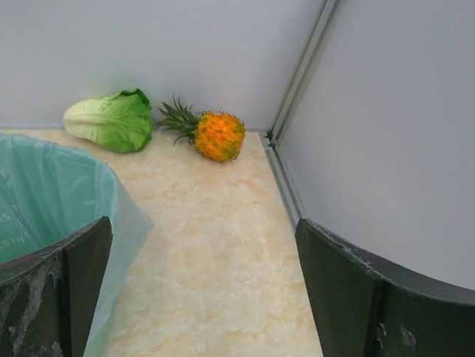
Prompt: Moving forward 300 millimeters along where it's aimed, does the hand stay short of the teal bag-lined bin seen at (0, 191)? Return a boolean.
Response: false

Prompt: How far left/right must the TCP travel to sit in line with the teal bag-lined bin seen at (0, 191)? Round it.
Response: left 0.23 meters

